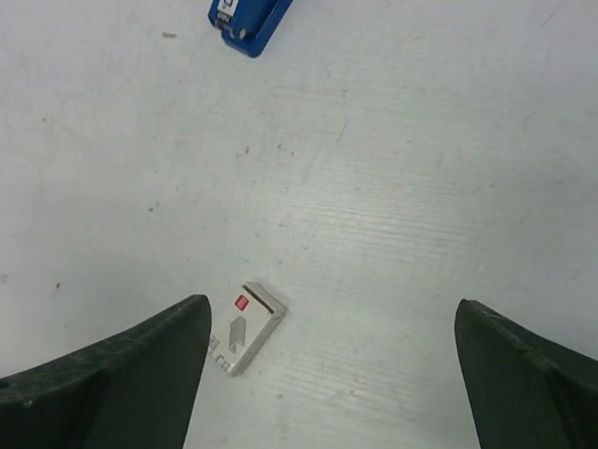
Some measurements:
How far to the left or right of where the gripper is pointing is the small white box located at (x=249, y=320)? Best guess: 5.6 centimeters to the left.
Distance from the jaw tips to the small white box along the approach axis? Roughly 7.2 centimeters ahead of the tips.
